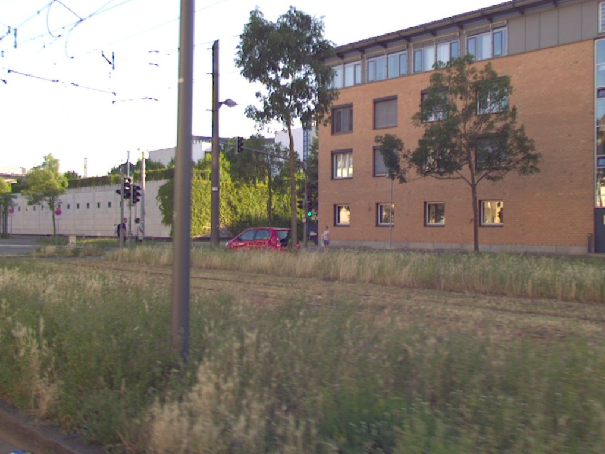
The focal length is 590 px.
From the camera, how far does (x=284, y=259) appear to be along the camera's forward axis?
1648 cm

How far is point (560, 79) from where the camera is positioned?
31.5 m

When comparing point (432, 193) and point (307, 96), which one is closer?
point (307, 96)

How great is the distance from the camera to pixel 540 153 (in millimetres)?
28820

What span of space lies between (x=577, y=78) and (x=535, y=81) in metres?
2.23

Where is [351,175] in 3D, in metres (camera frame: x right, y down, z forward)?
(3.46, -3.54, 41.60)

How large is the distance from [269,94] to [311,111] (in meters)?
1.53

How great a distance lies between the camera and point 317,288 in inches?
477

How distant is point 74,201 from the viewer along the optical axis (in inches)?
2732

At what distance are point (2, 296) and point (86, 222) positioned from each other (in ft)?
205

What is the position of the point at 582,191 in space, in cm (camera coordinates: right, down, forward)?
(1464, -182, 3073)

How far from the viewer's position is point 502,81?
26.8m

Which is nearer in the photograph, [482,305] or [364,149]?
[482,305]

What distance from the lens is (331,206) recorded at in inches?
1676

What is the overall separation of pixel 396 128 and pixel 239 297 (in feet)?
99.3

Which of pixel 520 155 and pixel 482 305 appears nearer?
pixel 482 305

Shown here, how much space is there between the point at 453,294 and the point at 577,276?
2.35 m

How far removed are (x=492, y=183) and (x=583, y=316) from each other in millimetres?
26898

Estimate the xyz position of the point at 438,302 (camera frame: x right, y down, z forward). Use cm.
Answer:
(228, 122, 987)

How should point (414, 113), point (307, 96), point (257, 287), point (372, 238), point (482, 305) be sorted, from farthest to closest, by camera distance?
point (372, 238)
point (414, 113)
point (307, 96)
point (257, 287)
point (482, 305)

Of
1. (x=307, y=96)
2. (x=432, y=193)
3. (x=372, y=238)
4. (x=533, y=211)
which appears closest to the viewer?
(x=307, y=96)

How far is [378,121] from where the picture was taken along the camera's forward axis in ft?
131

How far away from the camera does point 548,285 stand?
11.5 metres
